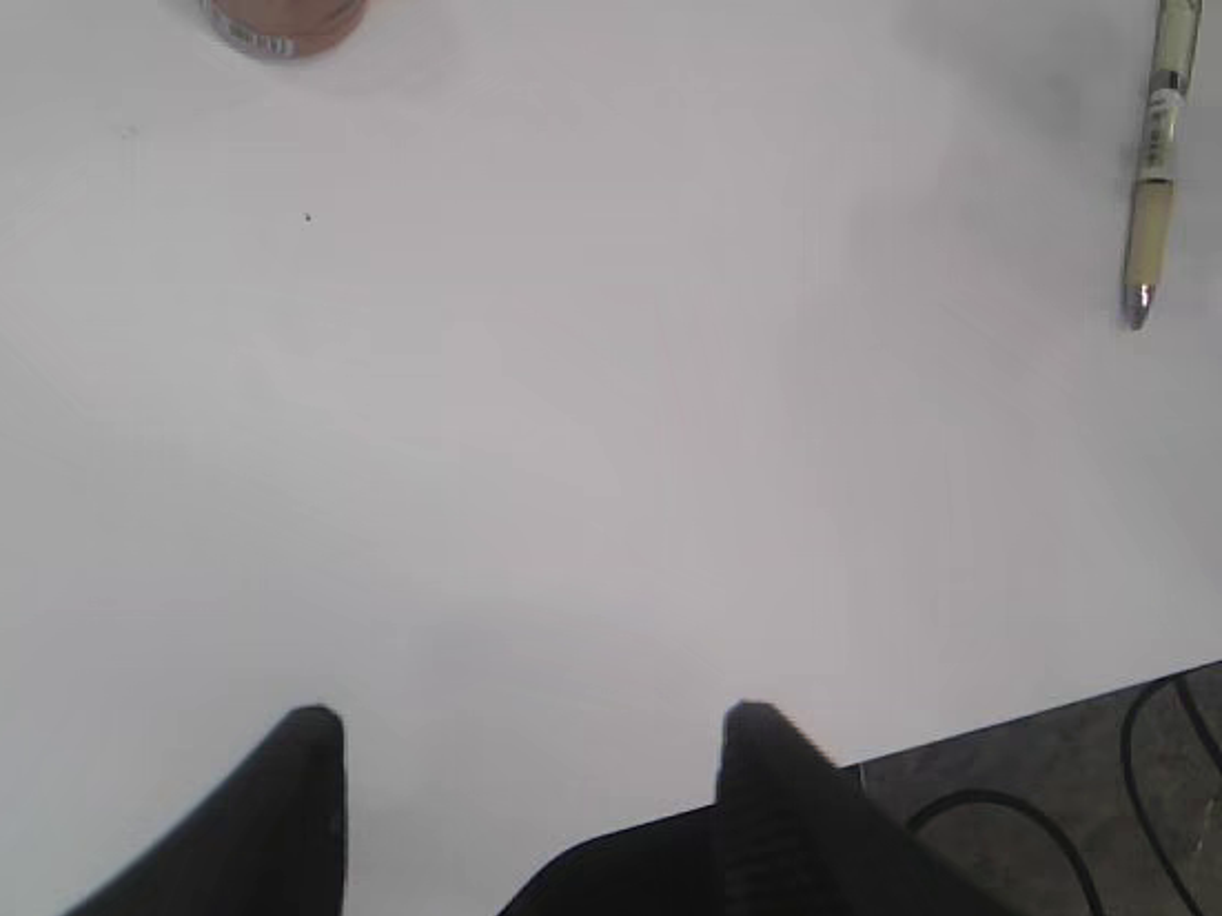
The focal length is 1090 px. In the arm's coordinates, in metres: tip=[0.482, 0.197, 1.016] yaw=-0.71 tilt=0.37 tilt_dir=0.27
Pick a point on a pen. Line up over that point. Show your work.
Pen: pixel (1149, 249)
Going straight down, the gripper lands at: (370, 544)
Gap right in the image ≈ 0.289 m
Gap up in the image ≈ 0.106 m
Image right, in the arm's axes = (cos(yaw), sin(yaw)) = (cos(-0.71), sin(-0.71)) = (0.758, -0.652)
Image up, in the arm's axes = (-sin(yaw), cos(yaw)) = (0.652, 0.758)
Move = gap right × image right + gap up × image up = 0.289 × (0.758, -0.652) + 0.106 × (0.652, 0.758) = (0.288, -0.108) m
Goal = tip + move = (0.482, 0.197) + (0.288, -0.108) = (0.770, 0.089) m
Distance to move = √(0.288² + (-0.108)²) = 0.308 m
Lined up before the move (within 0.02 m)? 0.308 ≥ 0.02, so no
